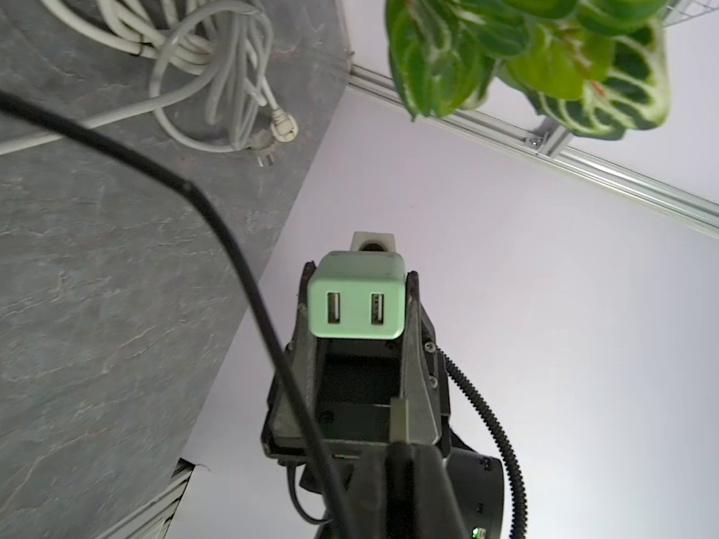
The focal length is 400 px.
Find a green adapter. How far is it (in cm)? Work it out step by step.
Position in the image: (355, 294)
Endpoints: (308, 295), (405, 295)
Span in the image = 405 - 308 = 97 px
Physical span ~ 3.8 cm
Depth = focal length * physical span / span in the image = 400 * 3.8 / 97 = 15.7 cm
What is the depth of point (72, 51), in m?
0.240
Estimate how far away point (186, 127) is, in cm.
35.7
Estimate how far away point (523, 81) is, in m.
0.161
